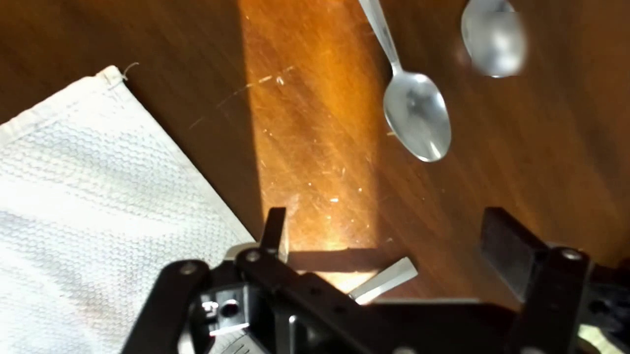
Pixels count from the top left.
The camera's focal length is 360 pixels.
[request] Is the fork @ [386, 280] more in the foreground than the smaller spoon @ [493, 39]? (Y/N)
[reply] N.
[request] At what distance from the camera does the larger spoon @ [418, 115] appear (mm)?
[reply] 213 millimetres.
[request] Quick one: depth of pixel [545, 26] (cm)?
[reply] 20.3 centimetres.
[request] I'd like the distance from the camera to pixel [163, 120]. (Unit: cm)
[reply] 22.1 centimetres.
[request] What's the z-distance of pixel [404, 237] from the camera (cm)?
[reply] 25.5 centimetres.
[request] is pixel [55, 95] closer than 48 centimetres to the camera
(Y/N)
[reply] Y.
